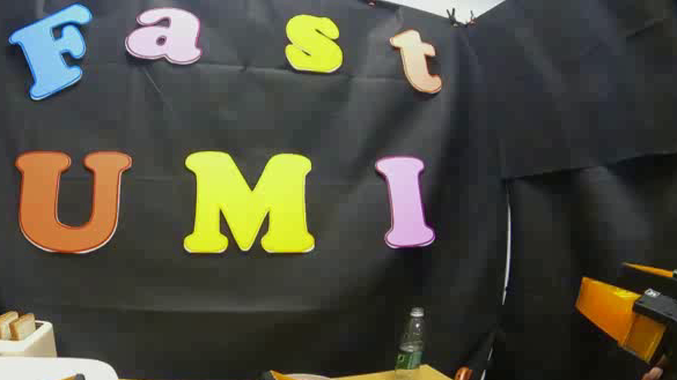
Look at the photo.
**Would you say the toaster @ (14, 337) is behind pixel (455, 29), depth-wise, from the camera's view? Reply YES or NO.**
NO

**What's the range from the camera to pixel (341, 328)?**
Maybe 93.5 cm.

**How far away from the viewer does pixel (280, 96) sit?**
The camera is 97.6 cm from pixel (280, 96).

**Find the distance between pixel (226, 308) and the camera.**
It's roughly 83.5 cm from the lens.

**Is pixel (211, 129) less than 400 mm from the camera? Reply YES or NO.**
NO

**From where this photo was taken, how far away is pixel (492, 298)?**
Its depth is about 106.3 cm.

